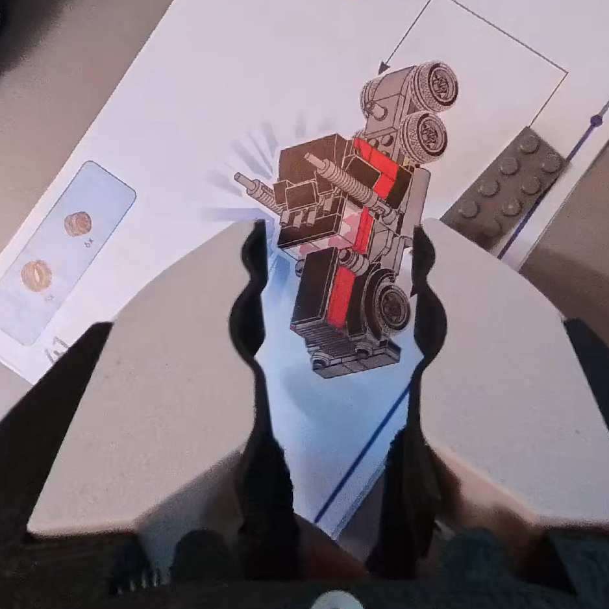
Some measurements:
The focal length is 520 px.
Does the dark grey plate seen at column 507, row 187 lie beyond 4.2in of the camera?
Yep.
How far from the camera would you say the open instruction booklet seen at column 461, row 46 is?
0.14m.
